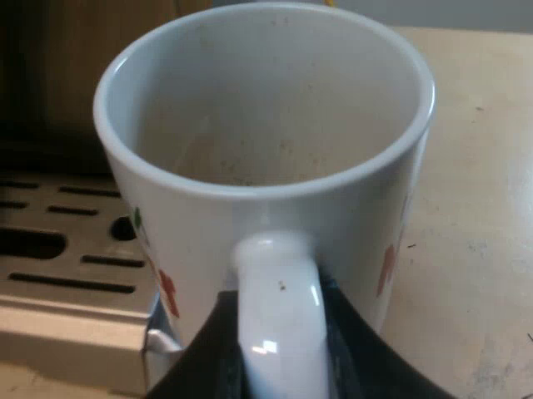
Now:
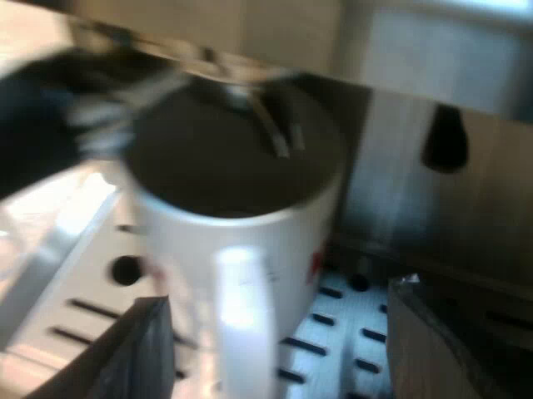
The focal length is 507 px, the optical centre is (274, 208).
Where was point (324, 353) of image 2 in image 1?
out of view
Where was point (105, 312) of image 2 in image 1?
out of view
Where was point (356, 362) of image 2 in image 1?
out of view
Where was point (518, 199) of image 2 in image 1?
[35, 74]
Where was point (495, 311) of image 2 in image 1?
[81, 173]
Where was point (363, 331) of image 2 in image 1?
out of view
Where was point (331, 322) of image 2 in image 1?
out of view
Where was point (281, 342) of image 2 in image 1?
out of view
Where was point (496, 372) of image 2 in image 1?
on the gripper
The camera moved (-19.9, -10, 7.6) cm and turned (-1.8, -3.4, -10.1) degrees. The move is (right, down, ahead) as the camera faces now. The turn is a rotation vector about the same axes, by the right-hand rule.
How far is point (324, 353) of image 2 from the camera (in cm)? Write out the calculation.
In image 1: out of view, so can't triangulate
Estimated depth: about 22.6 cm
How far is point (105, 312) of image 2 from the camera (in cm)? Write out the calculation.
In image 1: out of view, so can't triangulate
Estimated depth: about 23.1 cm
